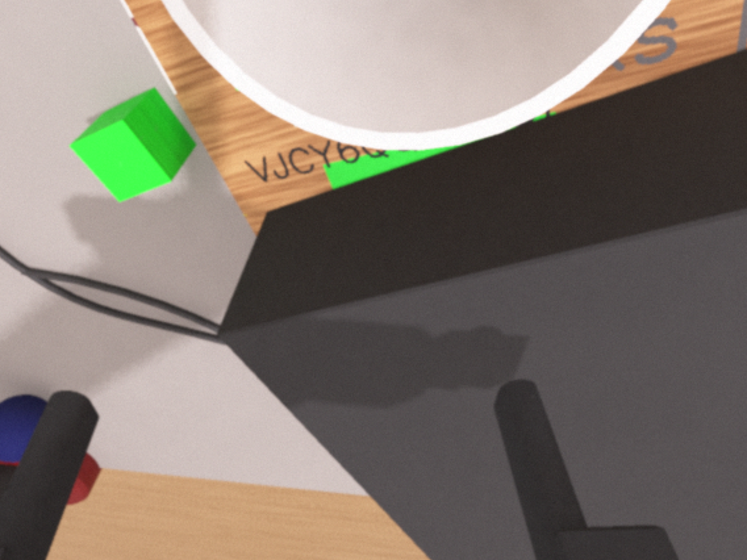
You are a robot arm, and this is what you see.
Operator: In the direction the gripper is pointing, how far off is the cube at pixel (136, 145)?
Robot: 74 millimeters
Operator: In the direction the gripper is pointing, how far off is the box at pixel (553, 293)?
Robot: 16 millimeters
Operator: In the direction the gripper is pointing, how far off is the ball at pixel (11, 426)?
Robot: 95 millimeters
